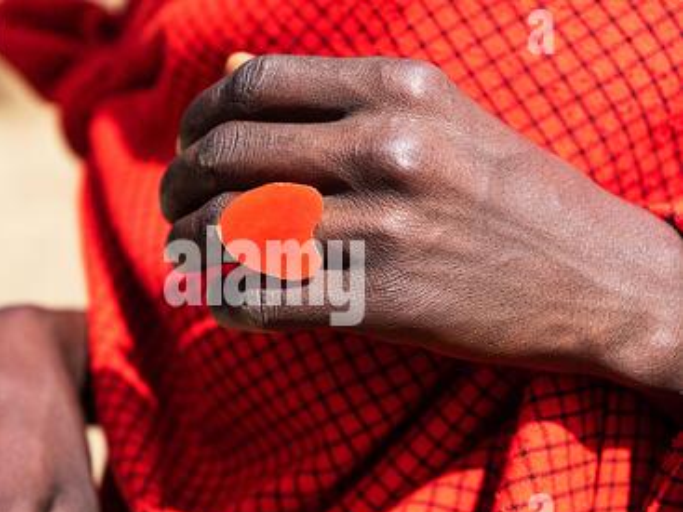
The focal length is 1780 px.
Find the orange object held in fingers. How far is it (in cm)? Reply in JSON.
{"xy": [274, 229], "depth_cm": 60.1}
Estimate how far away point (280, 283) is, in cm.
61.0
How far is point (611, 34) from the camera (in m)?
0.658
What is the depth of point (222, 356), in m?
0.713
